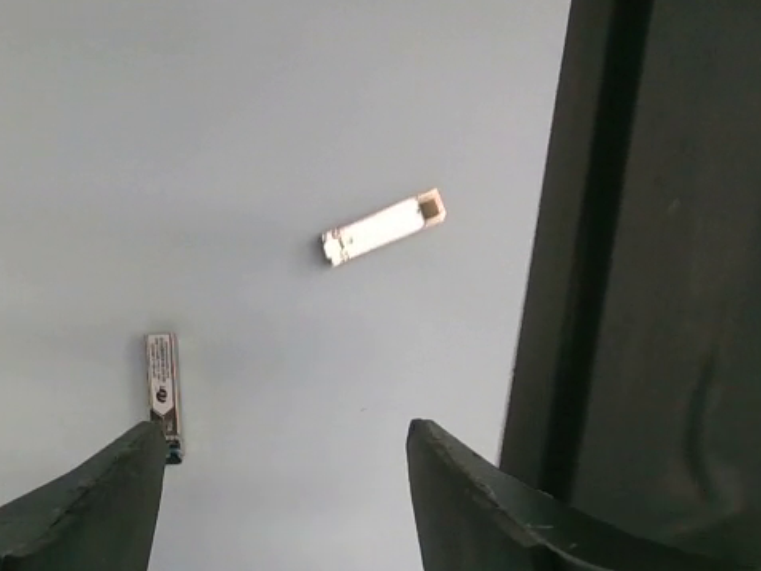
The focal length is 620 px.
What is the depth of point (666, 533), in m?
0.30
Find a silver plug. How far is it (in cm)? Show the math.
Location: (382, 228)
Edge pixels: (322, 252), (443, 202)
Apparent size = sqrt((443 - 322)^2 + (252 - 202)^2) = 131 px
Real size ≈ 5.8 cm
Distance = focal length * real size / apparent size = 620 * 5.8 / 131 = 27.5 cm
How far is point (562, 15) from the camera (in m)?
0.27
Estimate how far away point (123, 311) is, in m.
0.28
